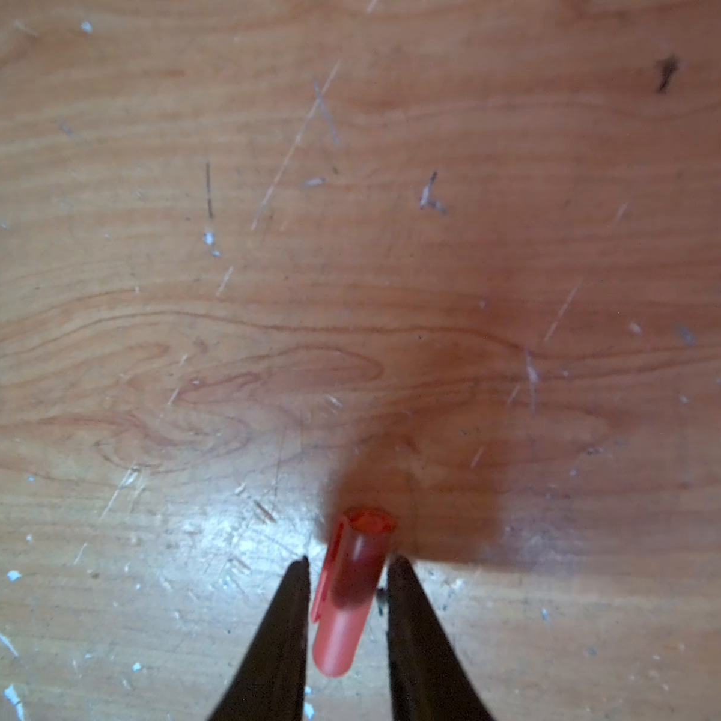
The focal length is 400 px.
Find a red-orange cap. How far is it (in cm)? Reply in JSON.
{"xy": [345, 614], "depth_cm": 9.8}
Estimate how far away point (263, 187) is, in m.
0.092
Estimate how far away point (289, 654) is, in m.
0.067
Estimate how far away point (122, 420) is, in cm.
11.0
